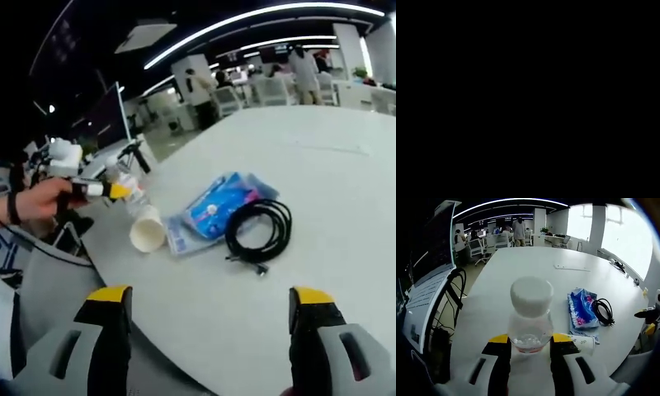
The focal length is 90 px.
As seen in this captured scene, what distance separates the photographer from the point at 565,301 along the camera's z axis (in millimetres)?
291

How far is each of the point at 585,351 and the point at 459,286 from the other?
2.32 meters

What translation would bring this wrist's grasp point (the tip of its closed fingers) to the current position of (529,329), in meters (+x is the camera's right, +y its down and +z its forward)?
(0.001, -0.015, -0.038)

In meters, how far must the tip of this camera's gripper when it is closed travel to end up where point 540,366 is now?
0.11

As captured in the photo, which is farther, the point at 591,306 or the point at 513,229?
the point at 513,229

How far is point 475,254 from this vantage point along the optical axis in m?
2.07

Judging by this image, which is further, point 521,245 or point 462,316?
point 521,245

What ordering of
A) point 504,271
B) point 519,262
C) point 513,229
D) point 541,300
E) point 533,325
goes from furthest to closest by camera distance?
point 513,229 > point 519,262 > point 504,271 > point 533,325 > point 541,300

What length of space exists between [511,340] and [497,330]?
0.461 ft

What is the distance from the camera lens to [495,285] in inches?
13.70

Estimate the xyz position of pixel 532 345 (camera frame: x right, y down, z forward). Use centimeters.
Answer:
(0.2, 5.4, 8.5)

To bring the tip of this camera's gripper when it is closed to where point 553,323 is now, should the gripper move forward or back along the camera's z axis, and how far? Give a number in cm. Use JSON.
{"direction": "forward", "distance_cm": 10.7}

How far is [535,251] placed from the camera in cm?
73.3

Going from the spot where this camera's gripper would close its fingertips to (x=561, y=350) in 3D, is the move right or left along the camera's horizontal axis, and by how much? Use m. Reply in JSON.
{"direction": "right", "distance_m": 0.032}

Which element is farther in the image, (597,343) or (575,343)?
(597,343)

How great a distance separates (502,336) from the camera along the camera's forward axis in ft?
0.32

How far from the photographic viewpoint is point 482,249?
80.96 inches

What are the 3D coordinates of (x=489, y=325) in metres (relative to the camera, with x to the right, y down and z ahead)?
(-0.117, 0.084, 0.217)

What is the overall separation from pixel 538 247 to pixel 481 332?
3.102 ft

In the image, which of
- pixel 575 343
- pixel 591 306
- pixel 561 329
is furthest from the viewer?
pixel 591 306

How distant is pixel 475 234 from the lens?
1.77 meters

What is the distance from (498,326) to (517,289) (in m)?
0.19

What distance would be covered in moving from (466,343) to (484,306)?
5.62 inches

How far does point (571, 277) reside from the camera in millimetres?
418

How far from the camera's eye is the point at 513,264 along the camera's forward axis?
500 mm

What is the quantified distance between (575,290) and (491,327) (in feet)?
0.97

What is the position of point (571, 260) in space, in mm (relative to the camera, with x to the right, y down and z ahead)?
(332, -288, 610)
